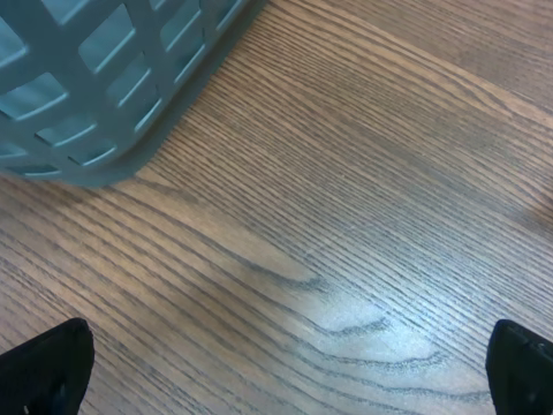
1. Range to pixel (355, 158) in m? Just the number.
0.215
2. Estimate how far pixel (355, 158) lies from pixel (183, 283) in the physical scene. (in m) Just the number.
0.117
3. Distance of pixel (96, 128) from the lens in m? Just the number.
0.144
4. Q: distance between pixel (483, 123) and pixel (320, 82) in m? Just the number.
0.101
5. Please compute the straight-line distance between pixel (96, 128) and pixel (134, 366). (in m) Just the number.
0.113
6. Depth of pixel (183, 283) from the viewer in m? Just the number.
0.194
